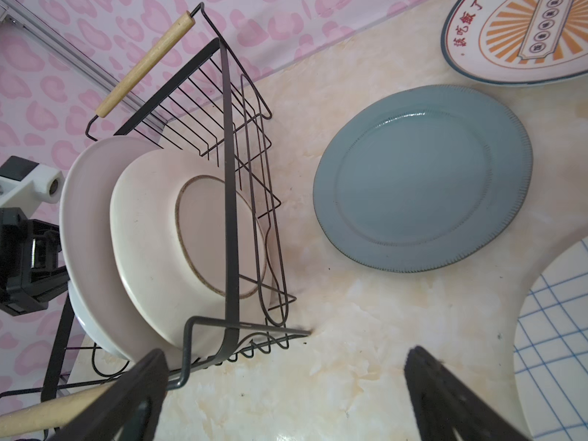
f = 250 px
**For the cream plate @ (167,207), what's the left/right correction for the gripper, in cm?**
It's 10.1 centimeters to the left.

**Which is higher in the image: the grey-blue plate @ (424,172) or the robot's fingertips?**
In the image, the grey-blue plate @ (424,172) appears higher than the robot's fingertips.

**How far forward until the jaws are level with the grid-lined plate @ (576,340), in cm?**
That'd be 6.3 centimeters.

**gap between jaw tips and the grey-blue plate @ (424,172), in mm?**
Around 273 millimeters, I'd say.

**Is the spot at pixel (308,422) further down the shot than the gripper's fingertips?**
Yes.

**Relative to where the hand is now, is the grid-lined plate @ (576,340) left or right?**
Right, I think.

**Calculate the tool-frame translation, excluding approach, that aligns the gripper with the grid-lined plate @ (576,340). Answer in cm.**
It's 22.1 centimeters to the right and 6.9 centimeters down in the gripper's frame.

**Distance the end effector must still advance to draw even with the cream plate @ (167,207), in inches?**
5.5 inches more.

